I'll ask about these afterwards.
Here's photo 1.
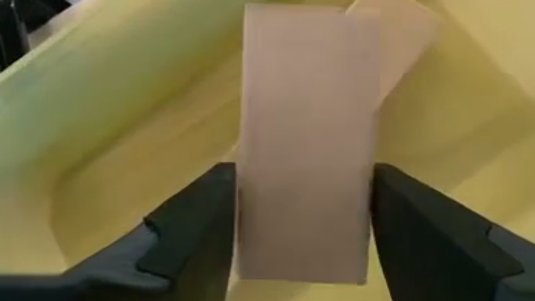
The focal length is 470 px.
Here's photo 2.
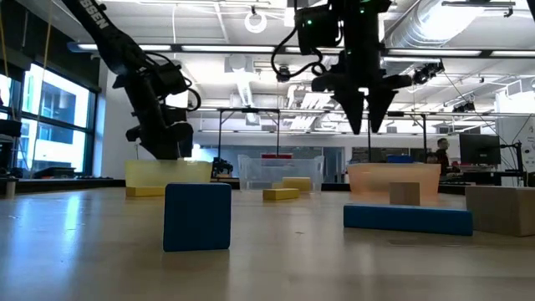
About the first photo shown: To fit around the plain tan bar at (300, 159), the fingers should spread 2.9 centimeters.
